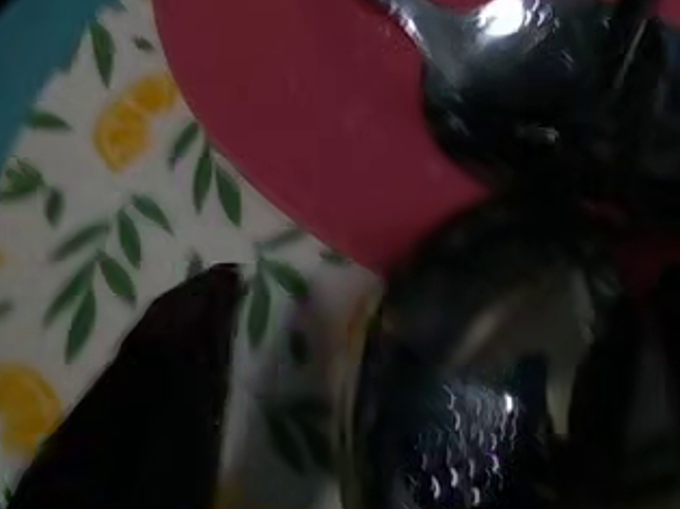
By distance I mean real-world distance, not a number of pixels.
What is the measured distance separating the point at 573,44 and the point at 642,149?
0.080 ft

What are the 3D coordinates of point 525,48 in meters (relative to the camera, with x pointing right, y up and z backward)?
(0.031, 0.034, -0.140)

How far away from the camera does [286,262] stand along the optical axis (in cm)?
14.3

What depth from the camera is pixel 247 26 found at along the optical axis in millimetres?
162

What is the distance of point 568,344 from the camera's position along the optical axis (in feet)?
0.330

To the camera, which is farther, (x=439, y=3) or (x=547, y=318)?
(x=439, y=3)

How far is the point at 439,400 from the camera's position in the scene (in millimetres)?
99

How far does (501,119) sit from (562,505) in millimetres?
65

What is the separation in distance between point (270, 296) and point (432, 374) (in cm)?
4.6

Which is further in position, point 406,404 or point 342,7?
point 342,7

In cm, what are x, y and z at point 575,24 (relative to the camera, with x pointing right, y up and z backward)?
(3.9, 3.8, -13.8)

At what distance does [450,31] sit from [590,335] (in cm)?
6.9

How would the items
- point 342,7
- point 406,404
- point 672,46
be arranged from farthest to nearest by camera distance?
1. point 342,7
2. point 672,46
3. point 406,404

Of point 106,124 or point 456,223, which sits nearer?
point 456,223

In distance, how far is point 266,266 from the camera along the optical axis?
143mm

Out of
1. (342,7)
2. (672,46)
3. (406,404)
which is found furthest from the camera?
(342,7)

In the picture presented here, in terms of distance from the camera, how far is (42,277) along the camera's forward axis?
5.95 inches

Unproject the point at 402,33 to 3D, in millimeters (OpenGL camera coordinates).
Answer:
(12, 40, -156)

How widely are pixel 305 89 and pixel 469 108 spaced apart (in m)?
0.031

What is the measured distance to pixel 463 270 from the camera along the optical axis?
10.8 centimetres

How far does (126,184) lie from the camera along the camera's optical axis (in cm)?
15.6

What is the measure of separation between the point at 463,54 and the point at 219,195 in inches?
1.90

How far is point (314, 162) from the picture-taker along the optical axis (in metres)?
0.143
